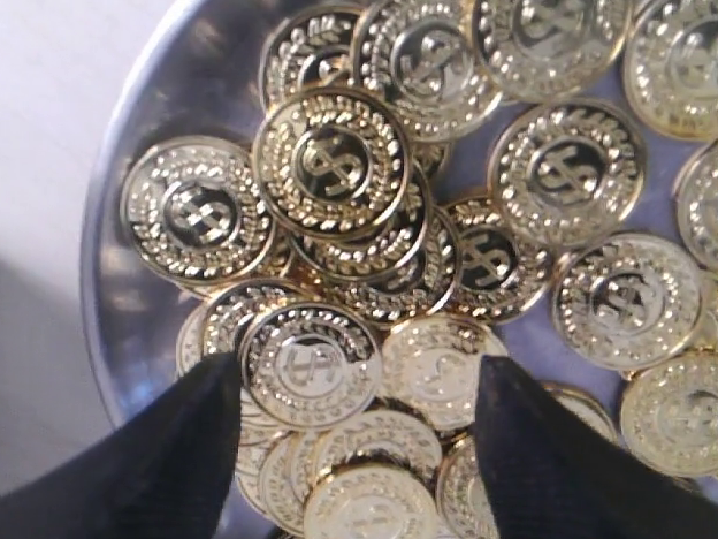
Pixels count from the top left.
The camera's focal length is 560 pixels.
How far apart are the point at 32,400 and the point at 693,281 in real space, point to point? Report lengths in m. 0.173m
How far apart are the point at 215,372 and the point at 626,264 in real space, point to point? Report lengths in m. 0.095m
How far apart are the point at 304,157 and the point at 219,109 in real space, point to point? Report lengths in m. 0.021m
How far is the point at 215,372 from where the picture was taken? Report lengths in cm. 10.4cm
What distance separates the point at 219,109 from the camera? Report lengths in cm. 12.2cm
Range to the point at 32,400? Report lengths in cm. 16.0cm
